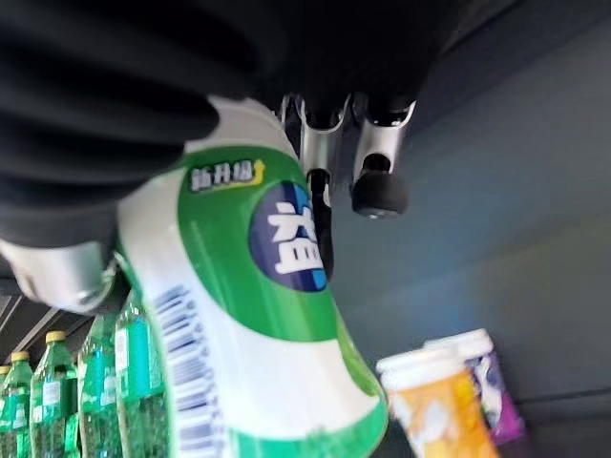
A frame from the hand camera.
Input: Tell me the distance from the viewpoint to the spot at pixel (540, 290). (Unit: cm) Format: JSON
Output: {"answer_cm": 31.5}
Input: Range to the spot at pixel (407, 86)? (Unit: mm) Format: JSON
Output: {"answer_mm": 76}
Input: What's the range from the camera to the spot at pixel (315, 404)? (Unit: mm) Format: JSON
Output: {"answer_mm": 60}
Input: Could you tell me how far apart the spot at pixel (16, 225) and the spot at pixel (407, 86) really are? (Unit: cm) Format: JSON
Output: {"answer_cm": 9.3}
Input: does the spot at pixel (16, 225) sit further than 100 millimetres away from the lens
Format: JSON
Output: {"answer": false}
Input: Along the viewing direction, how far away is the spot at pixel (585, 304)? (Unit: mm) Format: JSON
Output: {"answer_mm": 293}
